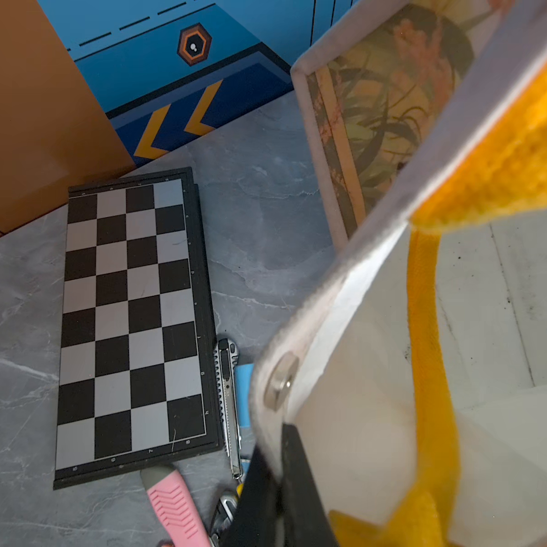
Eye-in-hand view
Determine the physical width of the chessboard. [inches] Leave out the unit.
6.4
What's the range from the camera to the chessboard? [inches] Leave out the unit.
12.0
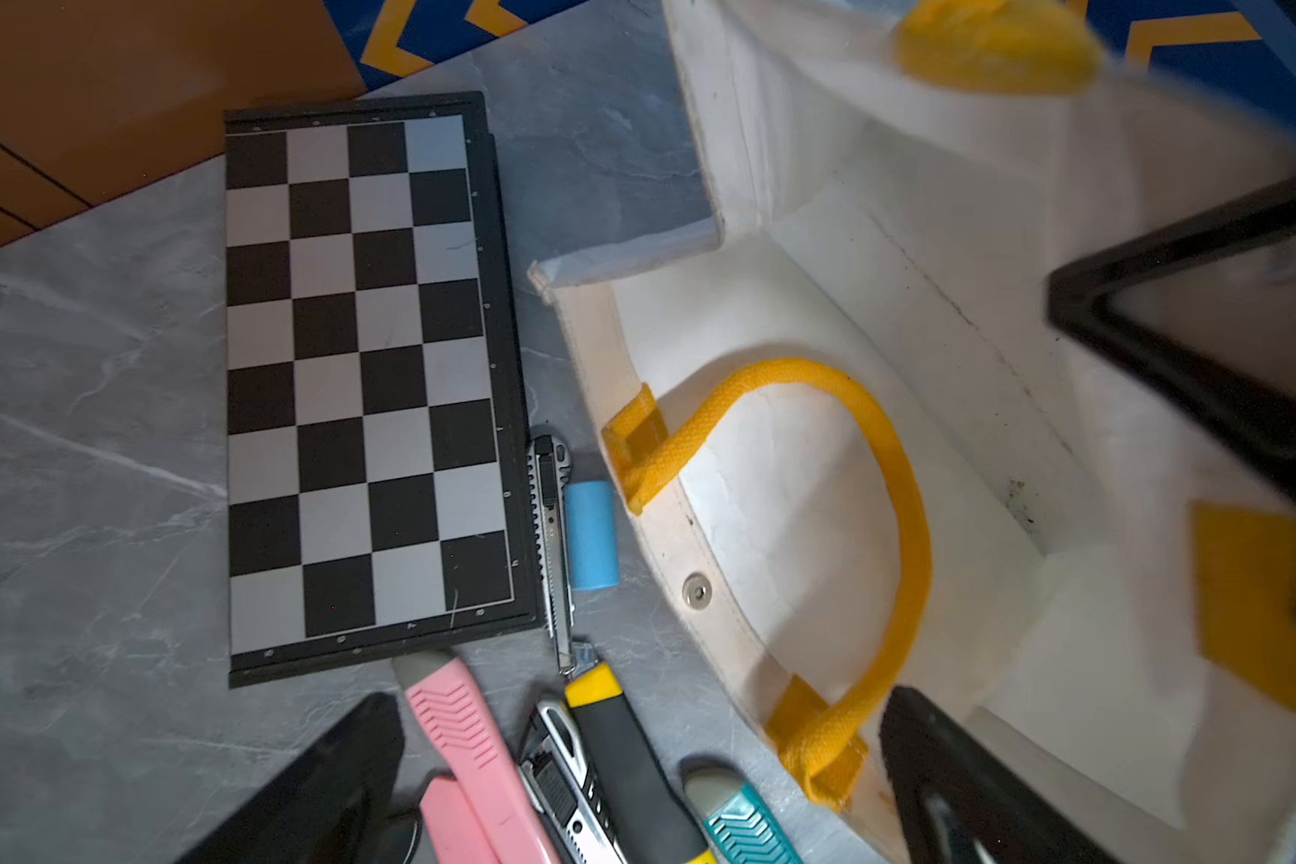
Determine the physical width of the black-and-white chessboard. [inches] Leave out the unit.
6.2
What's the range from the camera to the light blue cylinder at [588, 498]? [inches] Leave out the unit.
11.7
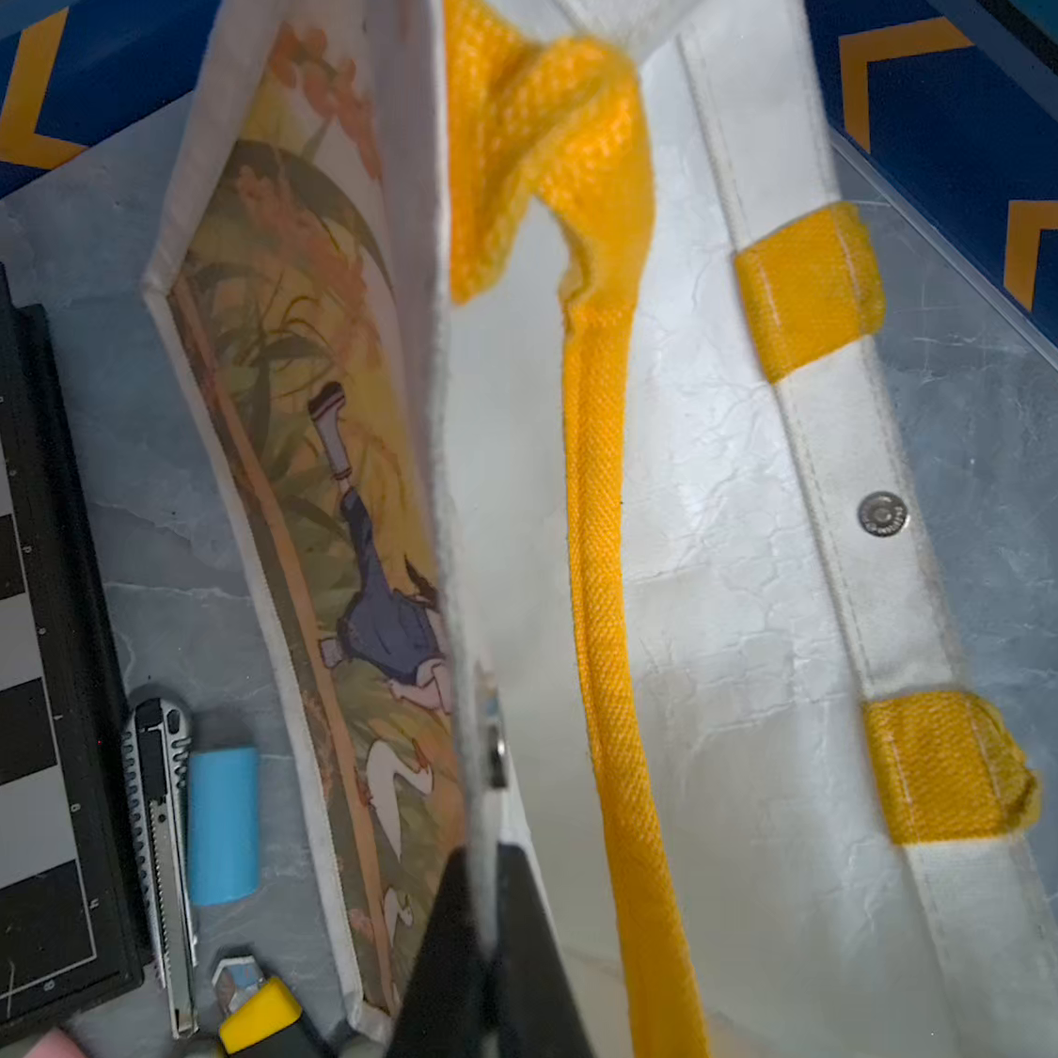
Determine the physical width of the light blue cylinder. [inches] Leave out the unit.
1.1
What's the range from the camera to the light blue cylinder? [inches] Leave out the unit.
11.0
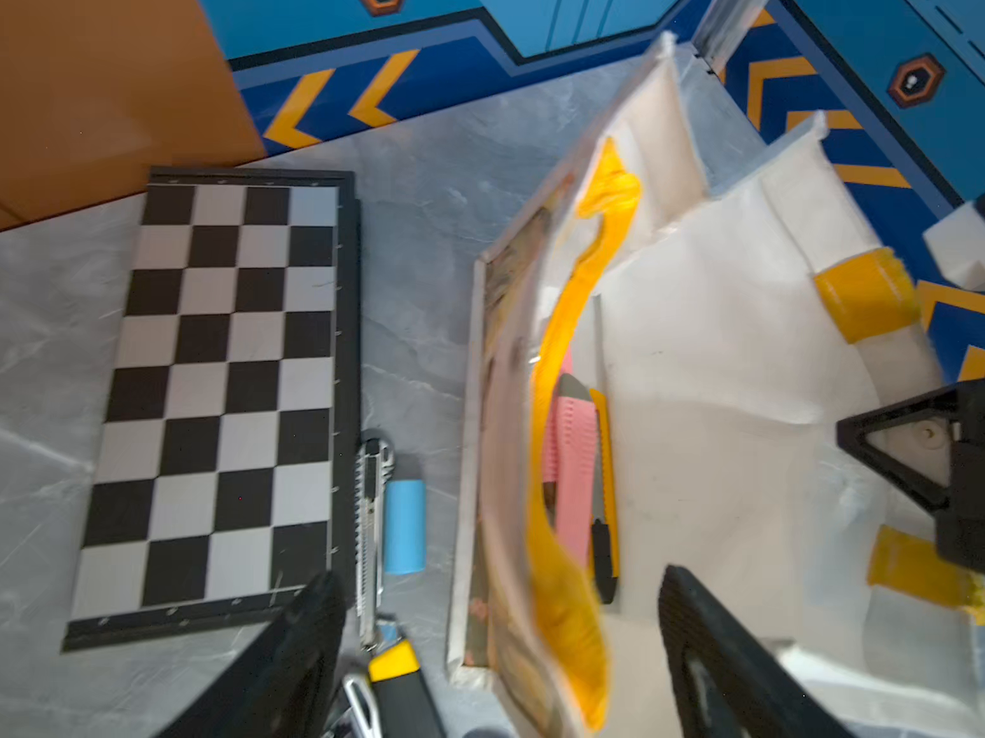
What's the range from the camera to the black-and-white chessboard? [inches] Leave out the unit.
10.7
